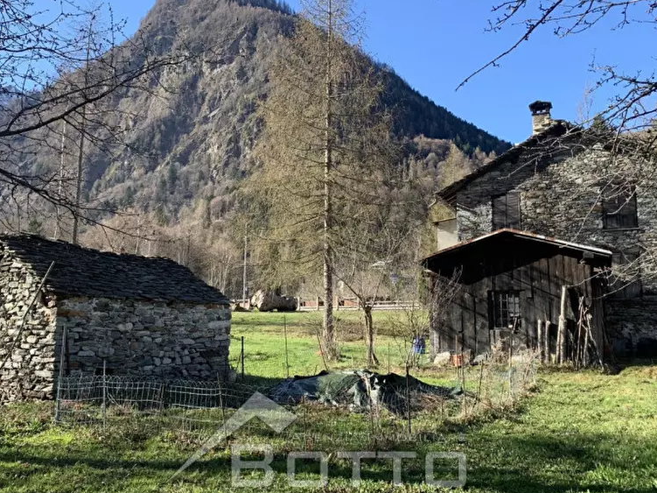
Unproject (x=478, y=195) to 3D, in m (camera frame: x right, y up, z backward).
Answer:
(5.63, 1.92, -18.75)

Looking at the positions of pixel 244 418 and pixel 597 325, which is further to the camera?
pixel 597 325

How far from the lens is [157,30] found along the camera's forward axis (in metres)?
5.47

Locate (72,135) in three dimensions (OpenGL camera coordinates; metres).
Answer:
(-3.42, 1.48, -6.46)

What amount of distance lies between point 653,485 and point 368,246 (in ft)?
48.6

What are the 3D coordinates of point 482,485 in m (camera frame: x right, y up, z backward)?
(1.52, -2.36, -4.94)

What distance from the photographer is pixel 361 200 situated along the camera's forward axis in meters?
19.7

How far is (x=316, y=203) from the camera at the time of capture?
19.4 metres

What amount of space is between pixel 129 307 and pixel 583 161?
1498 centimetres

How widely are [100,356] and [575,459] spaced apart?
30.0ft

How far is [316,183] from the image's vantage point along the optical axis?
1938 centimetres

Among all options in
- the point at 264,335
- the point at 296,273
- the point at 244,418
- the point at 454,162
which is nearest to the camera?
the point at 244,418

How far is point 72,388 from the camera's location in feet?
31.1

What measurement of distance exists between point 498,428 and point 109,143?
6.52 meters

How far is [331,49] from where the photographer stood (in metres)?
20.3

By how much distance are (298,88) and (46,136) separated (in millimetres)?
15339

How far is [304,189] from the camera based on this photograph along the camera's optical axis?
19.4m

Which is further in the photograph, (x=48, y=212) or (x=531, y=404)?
(x=531, y=404)

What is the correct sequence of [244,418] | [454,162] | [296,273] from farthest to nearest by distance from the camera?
[454,162] → [296,273] → [244,418]

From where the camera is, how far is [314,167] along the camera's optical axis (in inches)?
771

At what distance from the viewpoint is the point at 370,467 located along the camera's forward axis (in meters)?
5.47

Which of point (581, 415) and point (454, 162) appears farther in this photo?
point (454, 162)

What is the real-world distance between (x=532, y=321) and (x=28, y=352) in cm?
1337
